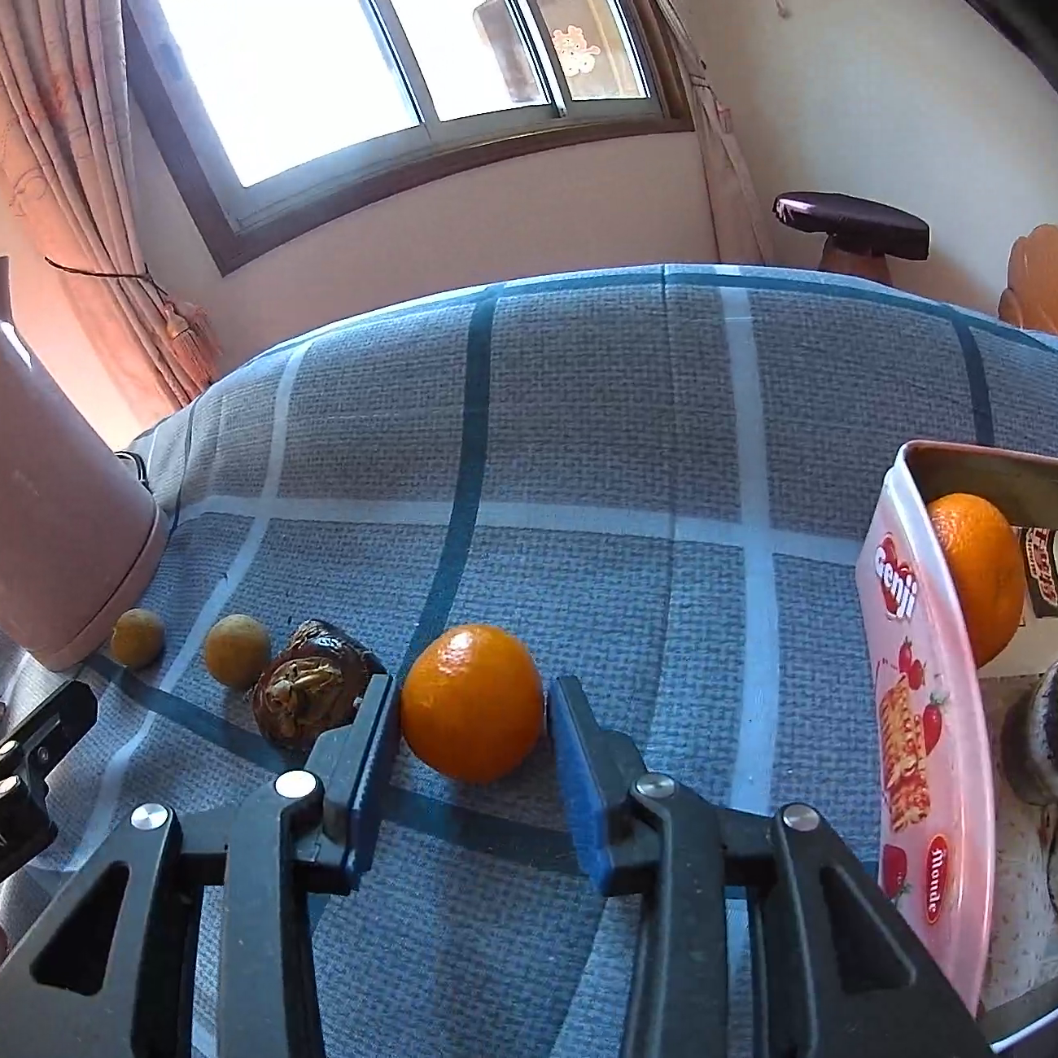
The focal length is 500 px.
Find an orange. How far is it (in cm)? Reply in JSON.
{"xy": [471, 696], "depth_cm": 10.3}
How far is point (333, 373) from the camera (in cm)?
22.1
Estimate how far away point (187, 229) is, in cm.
66.9
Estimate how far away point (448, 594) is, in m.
0.169
